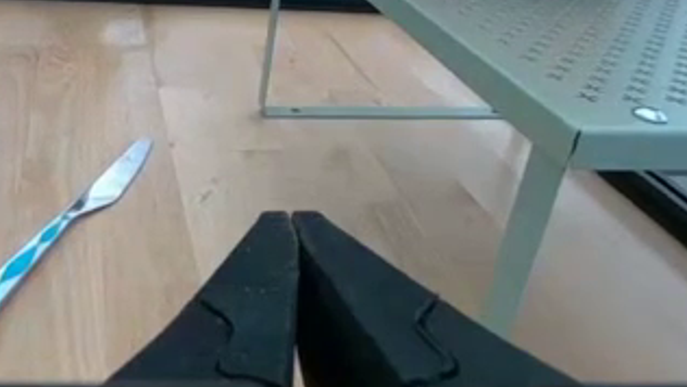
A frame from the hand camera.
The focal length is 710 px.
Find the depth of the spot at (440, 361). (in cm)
6.5 cm.
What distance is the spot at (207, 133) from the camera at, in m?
0.482 m.
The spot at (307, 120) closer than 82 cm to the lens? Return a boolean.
True
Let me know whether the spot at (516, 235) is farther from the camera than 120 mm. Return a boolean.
True
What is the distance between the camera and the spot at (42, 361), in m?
0.285 m.
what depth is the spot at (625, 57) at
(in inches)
10.5 in.
